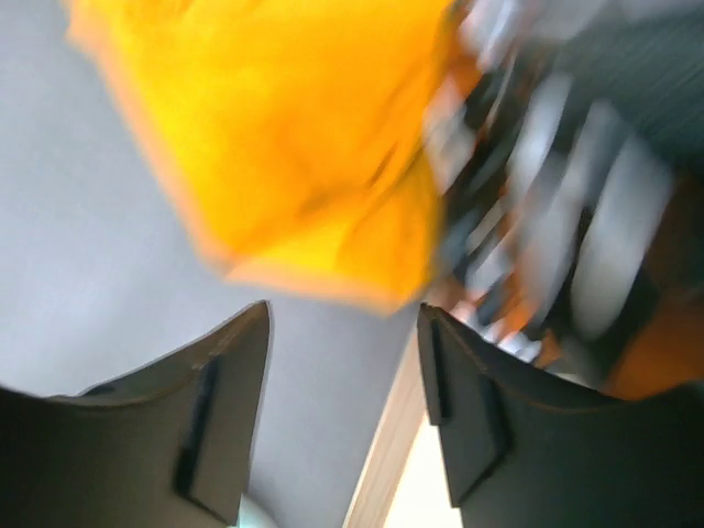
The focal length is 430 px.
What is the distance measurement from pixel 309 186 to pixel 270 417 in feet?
0.534

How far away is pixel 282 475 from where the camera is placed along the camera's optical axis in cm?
31.2

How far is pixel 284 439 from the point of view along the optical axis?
307mm

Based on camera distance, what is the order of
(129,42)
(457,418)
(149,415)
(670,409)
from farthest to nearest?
(129,42), (457,418), (149,415), (670,409)

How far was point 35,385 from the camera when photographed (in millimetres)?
252

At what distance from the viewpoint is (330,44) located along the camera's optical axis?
0.245 meters

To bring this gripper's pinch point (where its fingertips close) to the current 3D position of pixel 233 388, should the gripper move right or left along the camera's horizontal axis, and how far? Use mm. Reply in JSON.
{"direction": "left", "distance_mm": 26}

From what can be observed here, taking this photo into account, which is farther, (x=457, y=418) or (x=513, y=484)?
(x=457, y=418)

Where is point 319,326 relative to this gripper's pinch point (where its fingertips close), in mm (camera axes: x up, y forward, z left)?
(-25, 148, 21)

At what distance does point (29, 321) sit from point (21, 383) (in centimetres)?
3.8

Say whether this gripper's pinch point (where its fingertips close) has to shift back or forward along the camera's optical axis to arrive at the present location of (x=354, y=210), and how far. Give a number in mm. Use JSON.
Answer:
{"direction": "forward", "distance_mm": 109}

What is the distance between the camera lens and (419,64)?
256 millimetres

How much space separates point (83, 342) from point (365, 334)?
17.9 cm

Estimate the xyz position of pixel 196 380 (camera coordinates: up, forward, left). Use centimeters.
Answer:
(-2.2, 8.1, 3.0)

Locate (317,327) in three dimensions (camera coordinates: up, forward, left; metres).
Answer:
(-0.044, 0.297, 0.025)

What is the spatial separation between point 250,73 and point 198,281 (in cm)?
12.7

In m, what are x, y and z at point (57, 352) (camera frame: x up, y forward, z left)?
(-0.053, 0.252, 0.175)

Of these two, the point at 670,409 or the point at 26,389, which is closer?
the point at 670,409

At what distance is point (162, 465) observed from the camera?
0.218ft

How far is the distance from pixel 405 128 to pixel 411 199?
43 mm

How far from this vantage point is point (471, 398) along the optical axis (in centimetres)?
9.3

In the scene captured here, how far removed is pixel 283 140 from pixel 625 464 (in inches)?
9.30

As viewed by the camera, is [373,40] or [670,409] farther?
[373,40]

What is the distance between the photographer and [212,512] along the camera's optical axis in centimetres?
9.0

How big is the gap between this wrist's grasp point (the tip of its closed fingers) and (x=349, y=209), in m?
0.119

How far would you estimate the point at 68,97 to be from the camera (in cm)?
22.9

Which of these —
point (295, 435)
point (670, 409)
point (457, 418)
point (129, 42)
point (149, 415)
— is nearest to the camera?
point (670, 409)
